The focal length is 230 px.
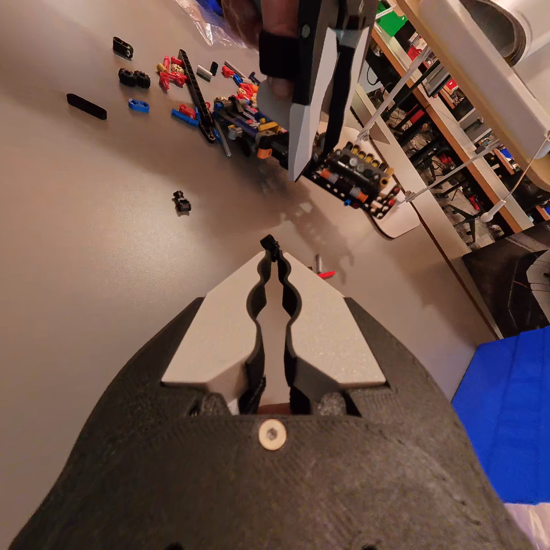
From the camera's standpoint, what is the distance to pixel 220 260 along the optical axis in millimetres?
178

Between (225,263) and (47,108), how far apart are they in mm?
156

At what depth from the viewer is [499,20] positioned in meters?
0.238

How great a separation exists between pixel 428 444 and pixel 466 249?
2.069 ft

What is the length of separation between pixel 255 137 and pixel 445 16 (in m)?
0.245

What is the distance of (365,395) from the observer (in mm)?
61

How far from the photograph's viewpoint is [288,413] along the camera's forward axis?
15.6 centimetres

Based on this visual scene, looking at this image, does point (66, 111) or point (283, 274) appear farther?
point (66, 111)

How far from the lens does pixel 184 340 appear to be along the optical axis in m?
0.075

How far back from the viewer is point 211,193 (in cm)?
20.1

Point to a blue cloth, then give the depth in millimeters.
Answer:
[506, 416], 195 millimeters

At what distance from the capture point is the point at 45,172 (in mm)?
139

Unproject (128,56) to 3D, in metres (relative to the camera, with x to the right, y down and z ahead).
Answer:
(-0.135, -0.203, 0.213)

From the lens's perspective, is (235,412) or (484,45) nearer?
(235,412)

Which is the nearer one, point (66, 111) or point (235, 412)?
point (235, 412)

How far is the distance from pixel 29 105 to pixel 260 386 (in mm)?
237

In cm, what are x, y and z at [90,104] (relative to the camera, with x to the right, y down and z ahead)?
(-13.4, -12.4, 16.8)

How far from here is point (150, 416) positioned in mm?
56

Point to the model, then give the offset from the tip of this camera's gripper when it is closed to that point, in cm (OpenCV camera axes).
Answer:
(354,175), offset (7.1, -7.5, 5.6)
